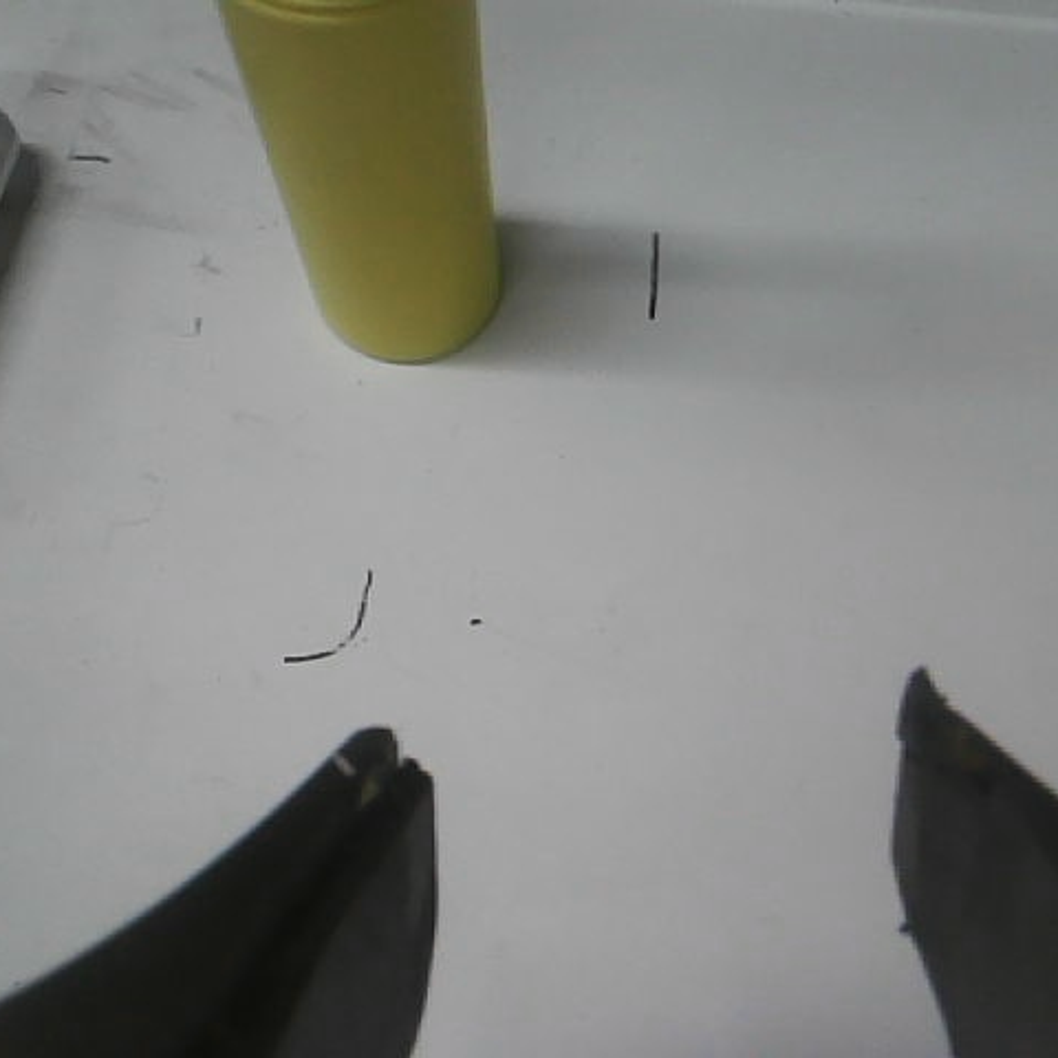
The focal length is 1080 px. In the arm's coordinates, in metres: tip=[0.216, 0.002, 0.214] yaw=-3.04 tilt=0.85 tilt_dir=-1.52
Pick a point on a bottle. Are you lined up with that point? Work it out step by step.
Bottle: at (362, 87)
Where the gripper would land if lowered vertically: (628, 974)
Offset right in the picture ≈ -0.064 m
Offset up in the picture ≈ 0.187 m
Picture right, in the arm's axes = (cos(yaw), sin(yaw)) = (cos(-3.04), sin(-3.04)) = (-0.995, -0.101)
Picture up, in the arm's axes = (-sin(yaw), cos(yaw)) = (0.101, -0.995)
Move = offset right × picture right + offset up × picture up = -0.064 × (-0.995, -0.101) + 0.187 × (0.101, -0.995) = (0.083, -0.180) m
New position = tip + move = (0.216, 0.002) + (0.083, -0.180) = (0.299, -0.178) m
Distance to move = √(0.083² + (-0.180)²) = 0.198 m
Lined up (within 0.02 m)? 0.198 ≥ 0.02, so no
